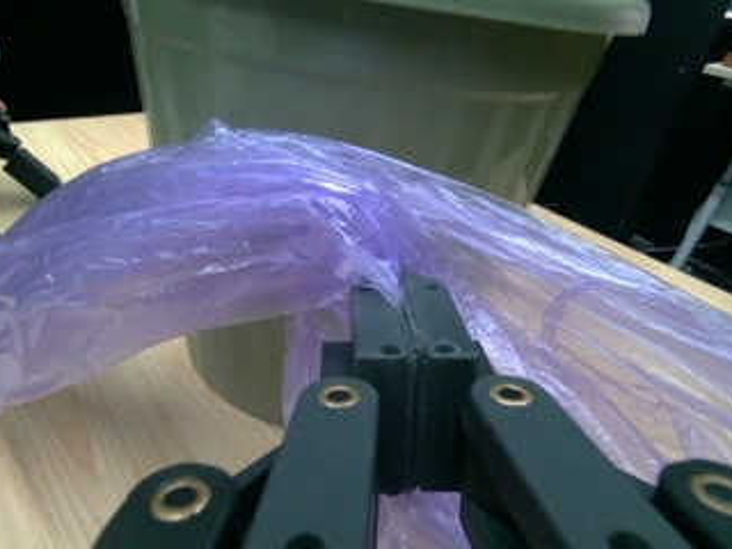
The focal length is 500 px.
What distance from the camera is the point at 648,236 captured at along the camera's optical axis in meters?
1.94

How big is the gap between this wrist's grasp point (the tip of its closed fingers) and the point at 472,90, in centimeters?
7.1

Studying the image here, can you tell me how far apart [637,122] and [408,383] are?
1837mm

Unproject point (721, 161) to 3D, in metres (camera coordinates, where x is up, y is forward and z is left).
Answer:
(0.374, 1.663, -1.171)

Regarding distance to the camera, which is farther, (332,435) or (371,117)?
(371,117)

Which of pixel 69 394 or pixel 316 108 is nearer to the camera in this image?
pixel 316 108

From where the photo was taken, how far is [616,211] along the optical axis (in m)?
1.72

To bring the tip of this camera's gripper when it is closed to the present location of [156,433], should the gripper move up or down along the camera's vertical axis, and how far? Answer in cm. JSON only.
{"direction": "down", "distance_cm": 6.8}

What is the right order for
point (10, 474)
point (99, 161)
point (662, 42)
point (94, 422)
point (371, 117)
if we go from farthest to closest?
1. point (662, 42)
2. point (99, 161)
3. point (94, 422)
4. point (10, 474)
5. point (371, 117)

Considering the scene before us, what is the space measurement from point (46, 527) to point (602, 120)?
1.94 meters

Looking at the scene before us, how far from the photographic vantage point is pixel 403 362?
7.8 cm

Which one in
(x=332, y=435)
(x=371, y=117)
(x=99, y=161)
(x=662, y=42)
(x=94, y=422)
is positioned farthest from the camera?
(x=662, y=42)

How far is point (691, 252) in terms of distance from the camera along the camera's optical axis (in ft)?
6.35

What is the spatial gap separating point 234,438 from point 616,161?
1790mm

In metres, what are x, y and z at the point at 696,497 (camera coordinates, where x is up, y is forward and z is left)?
(-0.024, 0.053, -0.035)

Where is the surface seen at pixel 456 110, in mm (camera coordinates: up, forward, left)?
(48, 146, -26)

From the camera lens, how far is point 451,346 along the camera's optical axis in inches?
3.15

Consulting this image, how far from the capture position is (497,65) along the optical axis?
0.459ft

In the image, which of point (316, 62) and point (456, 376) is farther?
point (316, 62)

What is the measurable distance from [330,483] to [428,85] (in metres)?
0.12

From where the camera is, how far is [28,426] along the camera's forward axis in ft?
0.72

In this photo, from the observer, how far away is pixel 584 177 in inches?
73.31

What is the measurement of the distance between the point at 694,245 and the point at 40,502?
201.7cm

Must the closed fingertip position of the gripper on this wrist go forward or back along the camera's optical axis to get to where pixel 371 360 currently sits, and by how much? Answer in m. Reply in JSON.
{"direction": "back", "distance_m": 0.035}

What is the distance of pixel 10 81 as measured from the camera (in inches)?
45.02

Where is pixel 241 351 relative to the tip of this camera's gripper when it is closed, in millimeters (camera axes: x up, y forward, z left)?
(-28, 113, 62)

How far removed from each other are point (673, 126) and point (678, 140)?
81 mm
